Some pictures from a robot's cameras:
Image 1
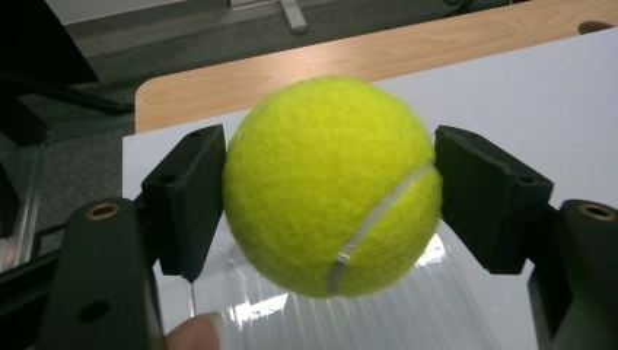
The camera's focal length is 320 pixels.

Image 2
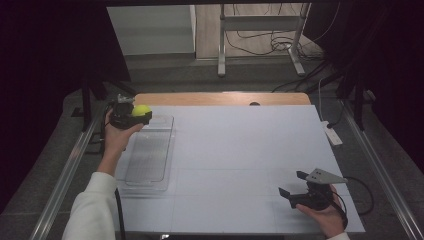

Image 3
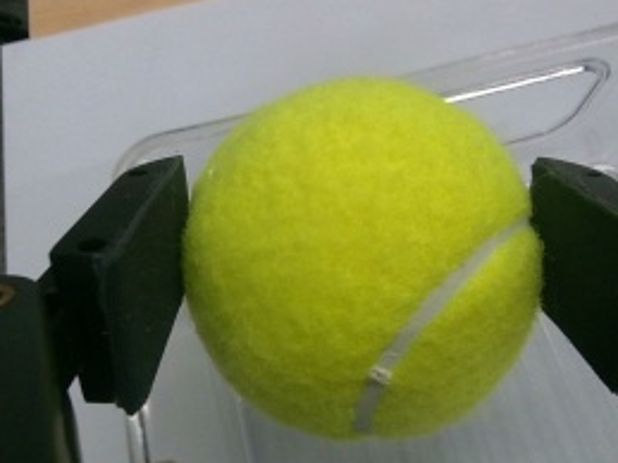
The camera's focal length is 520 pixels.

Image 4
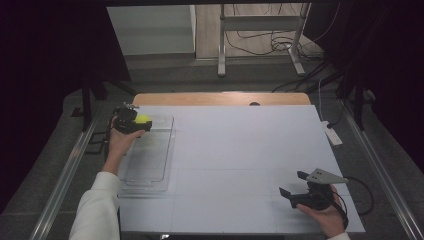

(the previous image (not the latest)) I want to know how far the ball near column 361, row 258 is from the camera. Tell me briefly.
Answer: 6.5 centimetres.
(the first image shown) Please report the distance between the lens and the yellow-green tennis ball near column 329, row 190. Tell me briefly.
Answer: It's about 6.4 centimetres away.
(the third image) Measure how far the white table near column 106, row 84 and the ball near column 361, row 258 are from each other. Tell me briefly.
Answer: approx 19.5 centimetres
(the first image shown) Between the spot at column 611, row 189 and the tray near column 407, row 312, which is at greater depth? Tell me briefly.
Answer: The spot at column 611, row 189 is further away.
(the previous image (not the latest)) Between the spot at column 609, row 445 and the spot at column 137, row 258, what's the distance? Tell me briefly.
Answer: The distance is about 14.6 centimetres.
